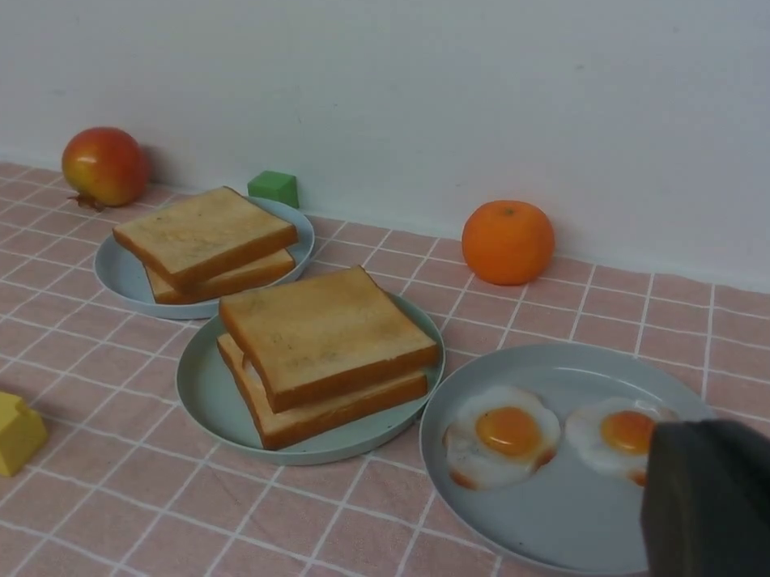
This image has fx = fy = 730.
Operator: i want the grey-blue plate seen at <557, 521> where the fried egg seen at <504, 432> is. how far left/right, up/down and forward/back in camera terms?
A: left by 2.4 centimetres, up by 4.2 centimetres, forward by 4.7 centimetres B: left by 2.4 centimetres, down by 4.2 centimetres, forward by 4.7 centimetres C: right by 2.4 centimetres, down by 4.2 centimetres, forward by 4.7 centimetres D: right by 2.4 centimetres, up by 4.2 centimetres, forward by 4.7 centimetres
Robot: A: left by 2.4 centimetres, up by 4.2 centimetres, forward by 4.7 centimetres
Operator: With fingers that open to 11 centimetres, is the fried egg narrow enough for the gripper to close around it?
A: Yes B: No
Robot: A: Yes
